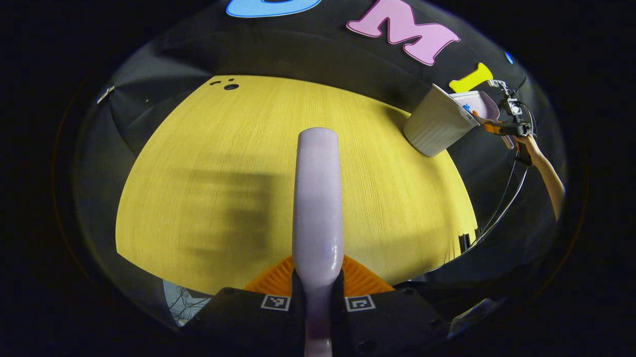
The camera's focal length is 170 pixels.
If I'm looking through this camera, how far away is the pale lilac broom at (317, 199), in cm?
Somewhere near 11.6 cm.

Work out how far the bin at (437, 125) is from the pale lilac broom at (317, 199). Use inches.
Around 21.2 in.

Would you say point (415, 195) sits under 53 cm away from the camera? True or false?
True

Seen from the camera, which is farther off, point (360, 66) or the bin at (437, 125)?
Farther: point (360, 66)

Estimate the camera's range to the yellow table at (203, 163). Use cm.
It's about 27.8 cm away.

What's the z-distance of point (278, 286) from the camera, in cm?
The depth is 8.3 cm.

